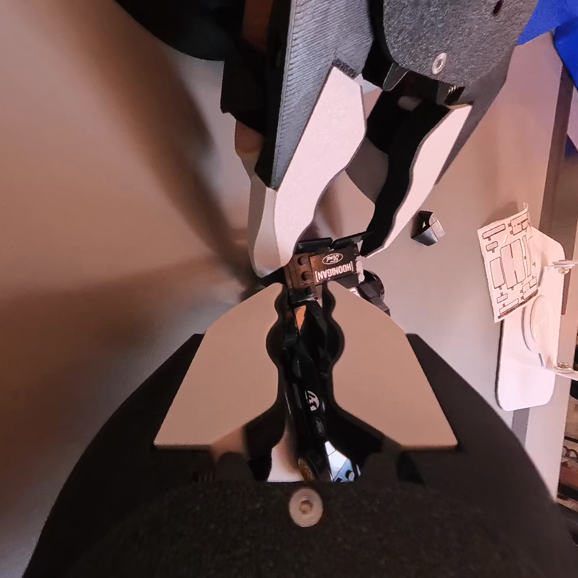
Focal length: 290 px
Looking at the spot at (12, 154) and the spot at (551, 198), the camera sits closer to the spot at (12, 154).
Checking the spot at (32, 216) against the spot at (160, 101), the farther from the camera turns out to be the spot at (160, 101).
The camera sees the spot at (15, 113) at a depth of 124 mm.
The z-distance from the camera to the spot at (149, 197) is 146 mm.
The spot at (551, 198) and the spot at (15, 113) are 543 mm apart.
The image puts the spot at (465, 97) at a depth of 121 mm.
